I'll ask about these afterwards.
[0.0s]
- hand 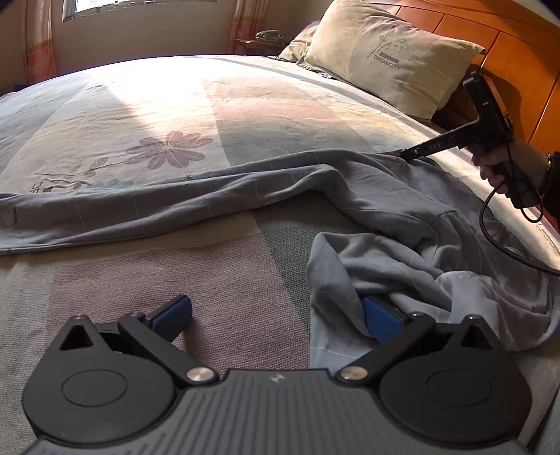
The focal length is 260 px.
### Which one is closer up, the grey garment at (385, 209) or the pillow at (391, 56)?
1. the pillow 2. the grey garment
2

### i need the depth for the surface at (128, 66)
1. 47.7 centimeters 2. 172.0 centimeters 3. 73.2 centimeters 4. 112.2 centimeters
3

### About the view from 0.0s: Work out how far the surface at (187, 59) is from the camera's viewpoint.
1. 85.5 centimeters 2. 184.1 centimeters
1

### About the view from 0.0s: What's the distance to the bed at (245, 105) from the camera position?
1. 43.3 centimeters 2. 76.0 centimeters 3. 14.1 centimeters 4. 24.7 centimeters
1

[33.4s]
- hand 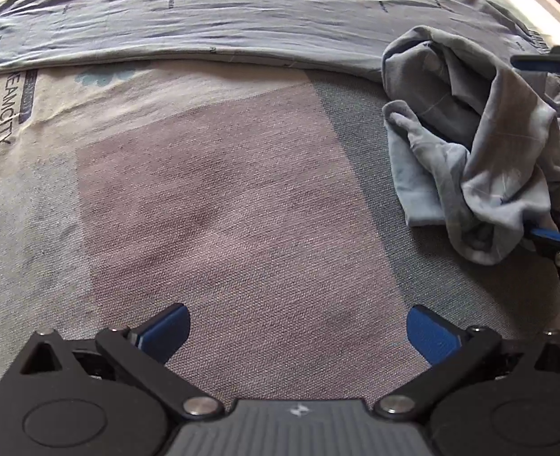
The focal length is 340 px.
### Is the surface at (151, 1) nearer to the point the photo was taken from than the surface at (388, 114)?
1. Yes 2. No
2

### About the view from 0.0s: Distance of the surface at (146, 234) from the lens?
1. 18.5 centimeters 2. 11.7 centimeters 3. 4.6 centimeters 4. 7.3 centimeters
1

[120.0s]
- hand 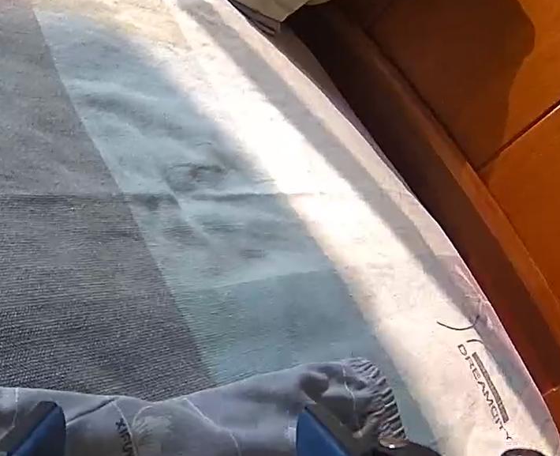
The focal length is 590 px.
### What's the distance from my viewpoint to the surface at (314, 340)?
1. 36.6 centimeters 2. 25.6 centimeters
1

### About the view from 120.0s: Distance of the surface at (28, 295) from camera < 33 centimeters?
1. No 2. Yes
2

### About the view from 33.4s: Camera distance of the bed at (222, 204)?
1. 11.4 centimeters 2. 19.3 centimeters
2

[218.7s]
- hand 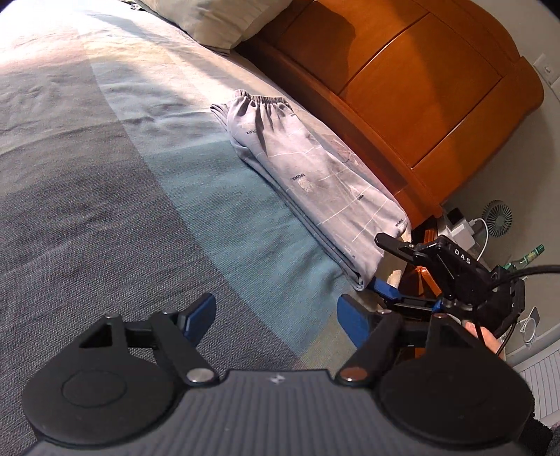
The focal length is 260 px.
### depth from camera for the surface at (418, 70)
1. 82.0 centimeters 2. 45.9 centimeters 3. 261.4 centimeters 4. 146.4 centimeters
2

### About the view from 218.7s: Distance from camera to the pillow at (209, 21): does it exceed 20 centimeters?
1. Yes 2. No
1

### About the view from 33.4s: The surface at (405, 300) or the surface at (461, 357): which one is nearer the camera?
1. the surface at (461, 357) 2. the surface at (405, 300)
1

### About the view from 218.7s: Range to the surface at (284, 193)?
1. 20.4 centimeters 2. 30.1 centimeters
2

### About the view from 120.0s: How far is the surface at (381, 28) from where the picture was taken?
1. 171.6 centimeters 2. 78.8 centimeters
2

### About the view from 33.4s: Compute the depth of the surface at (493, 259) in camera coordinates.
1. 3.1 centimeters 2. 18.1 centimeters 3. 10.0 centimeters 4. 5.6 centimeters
2

